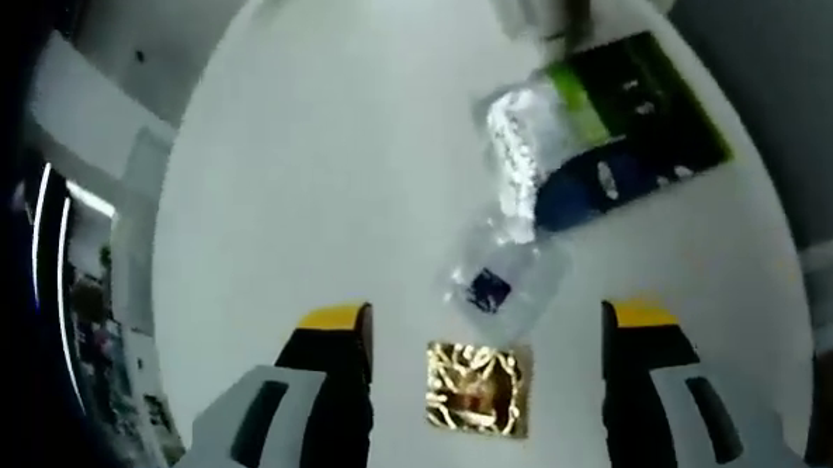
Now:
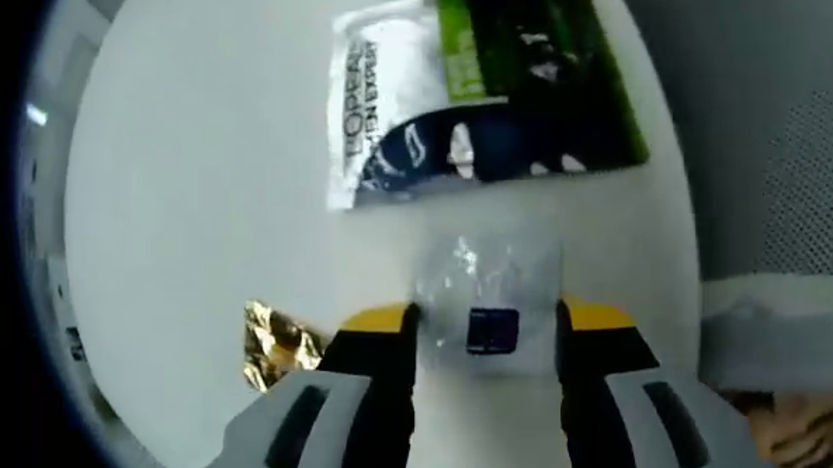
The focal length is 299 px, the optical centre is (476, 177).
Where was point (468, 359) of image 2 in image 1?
hidden
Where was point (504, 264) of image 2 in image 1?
[653, 258]
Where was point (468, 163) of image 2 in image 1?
[613, 189]
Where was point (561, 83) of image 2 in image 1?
[659, 115]
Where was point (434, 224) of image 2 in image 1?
[598, 239]
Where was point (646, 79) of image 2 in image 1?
[714, 94]
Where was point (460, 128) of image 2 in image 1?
[601, 164]
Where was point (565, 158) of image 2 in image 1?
[677, 168]
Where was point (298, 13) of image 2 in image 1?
[427, 95]
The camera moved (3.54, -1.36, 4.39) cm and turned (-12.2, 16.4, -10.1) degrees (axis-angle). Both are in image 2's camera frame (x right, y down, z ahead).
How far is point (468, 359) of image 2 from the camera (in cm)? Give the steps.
Same point in image 1: hidden, so can't triangulate
Estimated depth ≈ 12.0 cm
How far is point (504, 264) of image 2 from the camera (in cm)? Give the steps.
Same point in image 1: (653, 258)
Lens distortion: too large to triangulate
Estimated depth ≈ 12.8 cm
